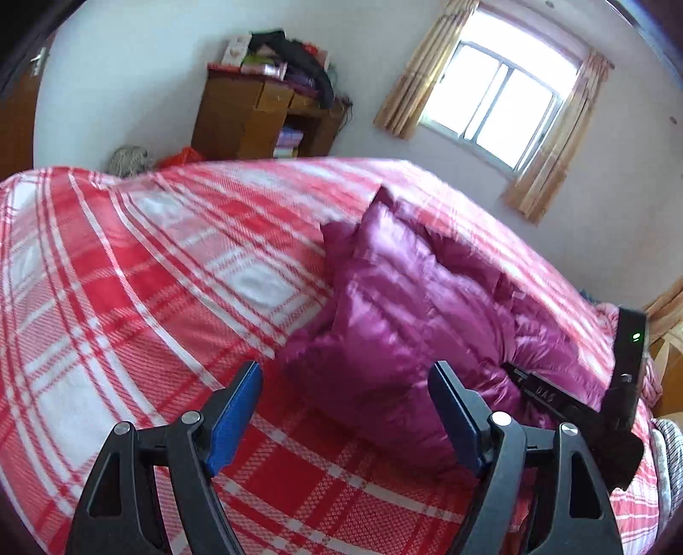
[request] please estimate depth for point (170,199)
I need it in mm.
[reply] around 242 mm
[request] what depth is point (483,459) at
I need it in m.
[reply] around 0.06 m
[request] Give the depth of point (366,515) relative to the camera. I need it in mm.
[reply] around 107 mm
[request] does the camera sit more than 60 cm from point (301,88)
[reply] yes
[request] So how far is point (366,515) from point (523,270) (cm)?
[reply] around 76 cm
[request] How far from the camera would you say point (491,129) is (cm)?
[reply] around 151 cm
